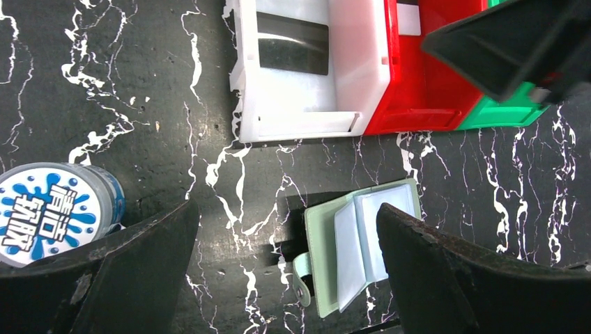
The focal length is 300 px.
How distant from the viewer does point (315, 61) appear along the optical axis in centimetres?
30.8

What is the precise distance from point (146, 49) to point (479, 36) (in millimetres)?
260

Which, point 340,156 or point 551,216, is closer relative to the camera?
point 340,156

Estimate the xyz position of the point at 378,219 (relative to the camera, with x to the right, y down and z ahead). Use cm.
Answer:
(4.2, 2.4, 14.4)

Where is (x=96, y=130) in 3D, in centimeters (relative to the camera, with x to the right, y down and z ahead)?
(-16.0, -3.3, 24.7)

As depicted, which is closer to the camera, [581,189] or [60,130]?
[60,130]

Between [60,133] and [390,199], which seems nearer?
[60,133]

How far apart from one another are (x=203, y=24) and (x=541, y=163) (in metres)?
0.482

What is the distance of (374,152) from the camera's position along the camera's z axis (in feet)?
1.099

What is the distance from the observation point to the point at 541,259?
42.6 cm

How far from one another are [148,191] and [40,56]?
0.134m

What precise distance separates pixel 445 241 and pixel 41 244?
8.40 inches

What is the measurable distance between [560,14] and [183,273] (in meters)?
0.236

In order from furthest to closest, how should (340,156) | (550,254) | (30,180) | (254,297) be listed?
(550,254) > (340,156) > (254,297) > (30,180)

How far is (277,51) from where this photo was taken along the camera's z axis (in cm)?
29.4

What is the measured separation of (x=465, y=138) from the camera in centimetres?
38.0

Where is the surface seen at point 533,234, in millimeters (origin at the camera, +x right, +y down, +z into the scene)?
(345, 91, 421)

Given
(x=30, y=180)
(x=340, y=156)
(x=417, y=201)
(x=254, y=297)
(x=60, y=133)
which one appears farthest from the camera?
(x=417, y=201)

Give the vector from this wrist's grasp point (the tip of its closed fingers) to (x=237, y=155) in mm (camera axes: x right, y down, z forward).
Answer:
(-47, -31, 136)

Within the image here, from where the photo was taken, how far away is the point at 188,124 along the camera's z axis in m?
0.271

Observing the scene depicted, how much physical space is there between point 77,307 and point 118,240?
1.11 inches

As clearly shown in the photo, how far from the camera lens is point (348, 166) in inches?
12.76

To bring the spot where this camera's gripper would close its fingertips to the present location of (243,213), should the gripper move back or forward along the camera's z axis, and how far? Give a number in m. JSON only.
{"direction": "forward", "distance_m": 0.138}

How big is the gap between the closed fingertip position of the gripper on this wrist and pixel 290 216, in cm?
15.6

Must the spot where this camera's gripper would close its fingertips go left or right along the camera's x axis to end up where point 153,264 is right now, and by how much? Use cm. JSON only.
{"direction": "left", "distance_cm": 4.3}

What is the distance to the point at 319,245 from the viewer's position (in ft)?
0.891

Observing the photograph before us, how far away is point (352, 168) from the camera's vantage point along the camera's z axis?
326 millimetres
